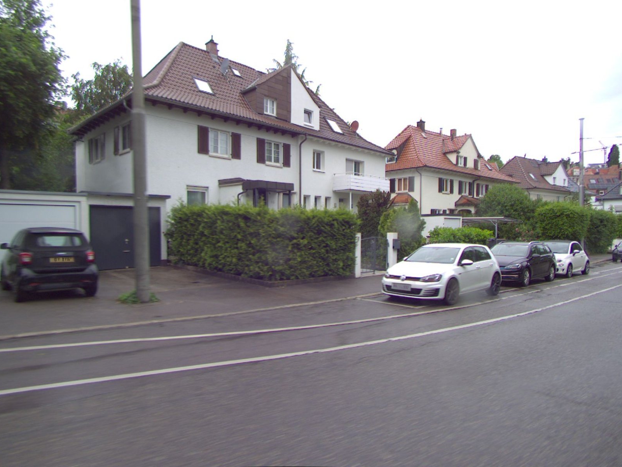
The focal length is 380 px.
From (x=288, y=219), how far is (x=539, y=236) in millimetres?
25093

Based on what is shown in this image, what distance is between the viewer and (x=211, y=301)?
8391 millimetres

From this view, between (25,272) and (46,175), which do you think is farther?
(46,175)

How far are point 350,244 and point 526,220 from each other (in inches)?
1013

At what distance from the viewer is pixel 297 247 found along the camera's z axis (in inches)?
466

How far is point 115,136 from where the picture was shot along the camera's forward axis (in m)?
18.0

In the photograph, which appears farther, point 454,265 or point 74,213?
point 74,213

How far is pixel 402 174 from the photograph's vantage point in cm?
3569

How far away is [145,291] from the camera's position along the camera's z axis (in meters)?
8.28

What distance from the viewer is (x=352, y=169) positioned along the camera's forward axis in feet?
80.7

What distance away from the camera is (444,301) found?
30.9 feet

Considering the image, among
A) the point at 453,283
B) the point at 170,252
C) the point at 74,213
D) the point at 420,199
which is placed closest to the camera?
the point at 453,283

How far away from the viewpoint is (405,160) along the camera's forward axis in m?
35.3

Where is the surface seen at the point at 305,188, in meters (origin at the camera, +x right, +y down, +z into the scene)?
(-0.37, -2.63, 23.58)

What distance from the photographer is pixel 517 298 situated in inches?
392

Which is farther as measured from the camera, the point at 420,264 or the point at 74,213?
the point at 74,213

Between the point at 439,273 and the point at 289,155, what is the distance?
15.1 m

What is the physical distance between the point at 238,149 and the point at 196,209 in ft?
24.5

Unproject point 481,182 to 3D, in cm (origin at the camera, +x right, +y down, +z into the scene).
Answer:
(1818, -525, 4199)

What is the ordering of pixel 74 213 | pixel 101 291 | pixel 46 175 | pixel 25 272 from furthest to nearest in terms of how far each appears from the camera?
pixel 46 175, pixel 74 213, pixel 101 291, pixel 25 272

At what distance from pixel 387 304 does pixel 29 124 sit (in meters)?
16.2

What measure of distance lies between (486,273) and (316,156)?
15.8 meters

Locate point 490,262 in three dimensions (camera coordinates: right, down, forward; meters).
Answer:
(5.14, 0.80, 11.29)
